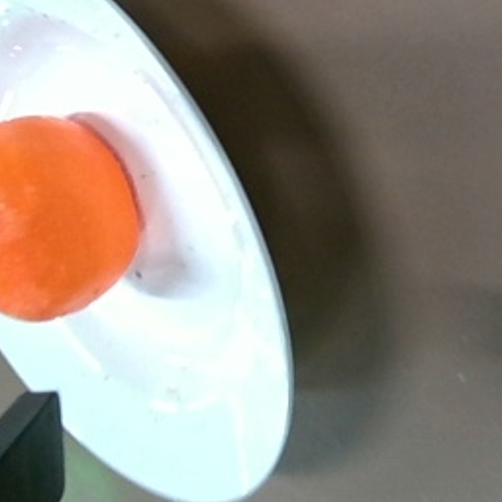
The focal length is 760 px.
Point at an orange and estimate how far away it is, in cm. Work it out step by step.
Pixel: (34, 204)
Opposite edges: (11, 121), (60, 315)
Apparent size = sqrt((60 - 11)^2 + (315 - 121)^2) = 200 px
Real size: about 6.8 cm
Distance = focal length * real size / apparent size = 760 * 6.8 / 200 = 25.8 cm
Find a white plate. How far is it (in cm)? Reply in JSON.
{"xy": [169, 371], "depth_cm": 29.5}
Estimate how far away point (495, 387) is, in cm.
21.6
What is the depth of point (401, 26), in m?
0.192
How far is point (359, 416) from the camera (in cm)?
26.0
